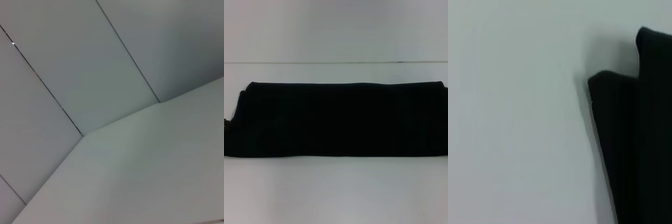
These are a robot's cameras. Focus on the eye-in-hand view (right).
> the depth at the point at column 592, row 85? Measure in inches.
Close to 10.9 in.
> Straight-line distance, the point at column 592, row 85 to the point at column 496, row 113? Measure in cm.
approx 5.1 cm
